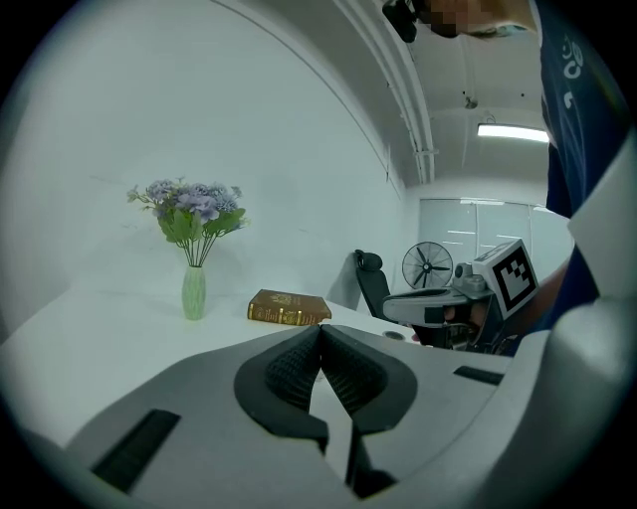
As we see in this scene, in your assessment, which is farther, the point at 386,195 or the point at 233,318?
the point at 386,195

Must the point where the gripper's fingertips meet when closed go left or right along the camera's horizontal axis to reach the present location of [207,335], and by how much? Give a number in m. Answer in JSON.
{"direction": "left", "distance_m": 0.244}

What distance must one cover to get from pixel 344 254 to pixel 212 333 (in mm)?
968

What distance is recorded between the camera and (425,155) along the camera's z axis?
2022mm

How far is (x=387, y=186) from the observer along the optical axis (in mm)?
1867

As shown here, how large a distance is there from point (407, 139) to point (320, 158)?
2.497m

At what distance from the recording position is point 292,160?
66.6cm

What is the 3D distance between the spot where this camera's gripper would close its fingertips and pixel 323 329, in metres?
0.014

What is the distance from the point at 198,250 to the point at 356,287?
4.120 feet

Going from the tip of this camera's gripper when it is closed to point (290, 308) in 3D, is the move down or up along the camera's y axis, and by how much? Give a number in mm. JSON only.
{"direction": "down", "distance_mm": 98}

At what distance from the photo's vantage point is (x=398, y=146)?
2.335 metres

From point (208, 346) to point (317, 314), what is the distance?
0.269m

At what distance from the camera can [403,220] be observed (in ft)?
9.437

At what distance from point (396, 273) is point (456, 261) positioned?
1192 millimetres

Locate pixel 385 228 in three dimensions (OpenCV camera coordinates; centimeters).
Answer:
(86.7, -32.8, 187.1)

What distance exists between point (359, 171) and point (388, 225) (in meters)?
1.037

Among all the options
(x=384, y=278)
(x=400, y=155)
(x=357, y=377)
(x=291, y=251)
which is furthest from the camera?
(x=400, y=155)

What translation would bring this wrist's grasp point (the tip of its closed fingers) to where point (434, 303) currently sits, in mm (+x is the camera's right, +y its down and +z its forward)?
(118, 3, 28)

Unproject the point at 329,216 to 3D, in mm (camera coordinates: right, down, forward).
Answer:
(65, -235, 937)

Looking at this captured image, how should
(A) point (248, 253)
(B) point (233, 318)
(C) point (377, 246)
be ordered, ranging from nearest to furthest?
(B) point (233, 318)
(A) point (248, 253)
(C) point (377, 246)

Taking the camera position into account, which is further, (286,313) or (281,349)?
(286,313)

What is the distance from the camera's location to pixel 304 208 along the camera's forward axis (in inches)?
29.92

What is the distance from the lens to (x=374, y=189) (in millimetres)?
1496

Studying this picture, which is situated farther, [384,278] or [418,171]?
[418,171]

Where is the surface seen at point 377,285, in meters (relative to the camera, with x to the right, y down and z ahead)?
(0.477, 0.271, 1.176)

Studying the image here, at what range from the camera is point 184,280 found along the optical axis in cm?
27.0

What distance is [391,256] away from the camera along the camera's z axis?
2282 mm
